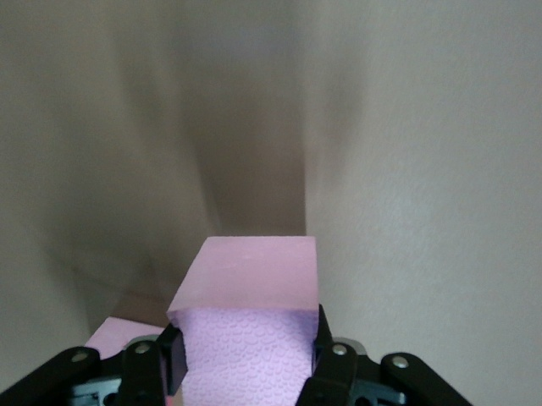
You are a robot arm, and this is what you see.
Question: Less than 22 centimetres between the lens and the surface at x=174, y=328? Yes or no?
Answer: Yes

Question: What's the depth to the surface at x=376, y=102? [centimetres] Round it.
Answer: 19 centimetres

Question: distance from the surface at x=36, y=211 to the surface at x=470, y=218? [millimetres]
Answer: 314 millimetres

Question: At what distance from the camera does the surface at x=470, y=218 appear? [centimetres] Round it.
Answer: 20 centimetres

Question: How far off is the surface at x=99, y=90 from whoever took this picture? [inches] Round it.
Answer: 8 inches

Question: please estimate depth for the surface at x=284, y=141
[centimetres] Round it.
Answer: 20 centimetres

